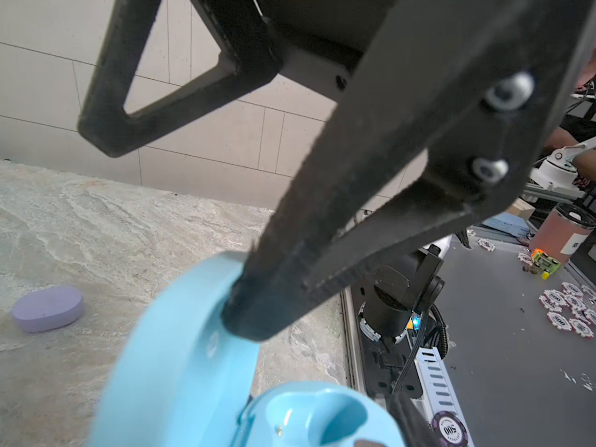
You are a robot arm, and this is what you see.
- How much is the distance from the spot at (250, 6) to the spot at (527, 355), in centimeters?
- 56.7 cm.
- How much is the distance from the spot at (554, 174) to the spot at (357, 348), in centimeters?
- 108.0 cm.
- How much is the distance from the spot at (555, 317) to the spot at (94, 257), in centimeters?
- 76.7 cm.
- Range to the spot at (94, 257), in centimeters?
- 46.4 cm.
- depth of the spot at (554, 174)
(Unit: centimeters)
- 103.1 cm.
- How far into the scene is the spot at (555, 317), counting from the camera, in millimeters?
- 534 mm.
